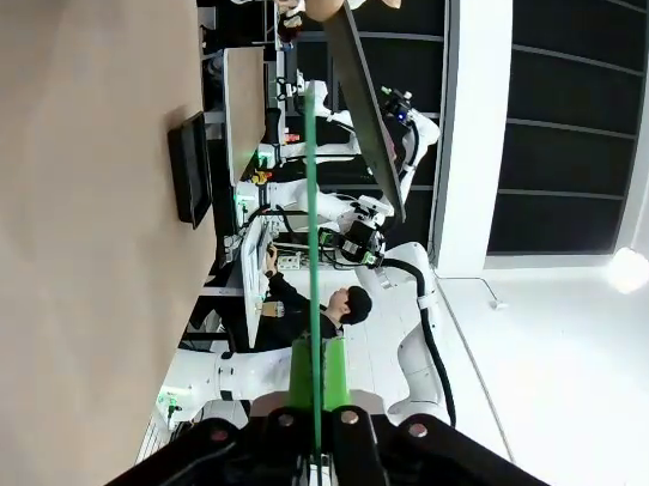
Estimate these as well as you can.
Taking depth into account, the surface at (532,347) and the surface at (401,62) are 327 centimeters apart.
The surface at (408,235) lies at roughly 531 centimeters from the camera.
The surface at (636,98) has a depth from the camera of 428 centimeters.
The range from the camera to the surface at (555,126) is 456 centimeters.
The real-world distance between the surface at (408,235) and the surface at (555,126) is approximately 227 centimeters.
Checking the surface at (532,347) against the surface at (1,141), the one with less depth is the surface at (1,141).
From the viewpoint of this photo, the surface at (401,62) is 438 centimeters away.
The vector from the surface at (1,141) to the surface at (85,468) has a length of 33 centimeters.
